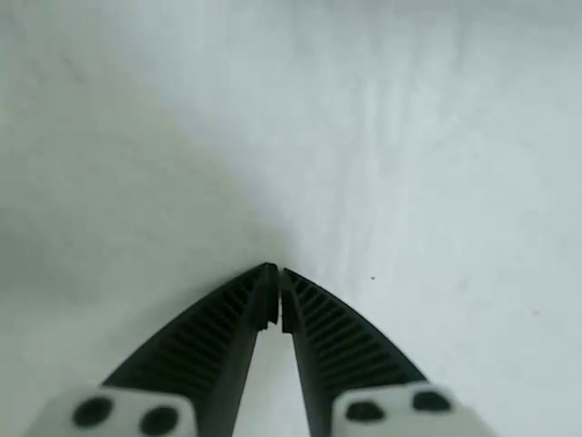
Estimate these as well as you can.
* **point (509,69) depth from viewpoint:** 12 centimetres
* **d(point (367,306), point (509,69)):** 8 centimetres
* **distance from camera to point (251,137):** 11 centimetres
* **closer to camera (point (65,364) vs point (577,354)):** point (65,364)
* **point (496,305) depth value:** 14 centimetres
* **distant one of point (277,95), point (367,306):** point (367,306)
